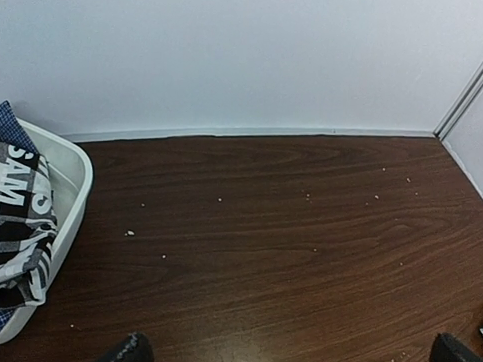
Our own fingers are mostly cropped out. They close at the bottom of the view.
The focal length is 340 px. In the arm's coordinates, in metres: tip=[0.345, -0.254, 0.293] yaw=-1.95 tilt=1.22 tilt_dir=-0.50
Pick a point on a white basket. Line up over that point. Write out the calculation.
White basket: at (71, 167)
Spot straight below the gripper: below the image
Gap right in the image ≈ -0.222 m
Gap up in the image ≈ 0.242 m
Image right, in the arm's axes = (cos(yaw), sin(yaw)) = (cos(-1.95), sin(-1.95)) = (-0.370, -0.929)
Image up, in the arm's axes = (-sin(yaw), cos(yaw)) = (0.929, -0.370)
Move = gap right × image right + gap up × image up = -0.222 × (-0.370, -0.929) + 0.242 × (0.929, -0.370) = (0.307, 0.117) m
New position = tip + move = (0.345, -0.254) + (0.307, 0.117) = (0.652, -0.137) m
Length of the move = √(0.307² + 0.117²) = 0.329 m
Lined up before the move (within 0.02 m)? 0.329 ≥ 0.02, so no
